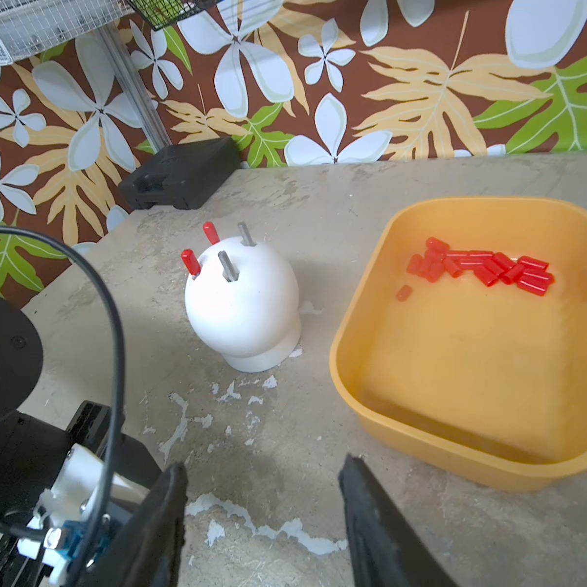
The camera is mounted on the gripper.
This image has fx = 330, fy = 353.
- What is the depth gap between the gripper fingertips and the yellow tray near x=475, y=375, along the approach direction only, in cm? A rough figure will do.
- 16 centimeters.
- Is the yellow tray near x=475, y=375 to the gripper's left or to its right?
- Right.
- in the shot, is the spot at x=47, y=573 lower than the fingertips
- Yes.
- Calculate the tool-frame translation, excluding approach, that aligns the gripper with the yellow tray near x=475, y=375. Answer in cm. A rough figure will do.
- 18 centimeters right and 9 centimeters down.
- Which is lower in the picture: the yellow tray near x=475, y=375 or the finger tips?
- The finger tips.
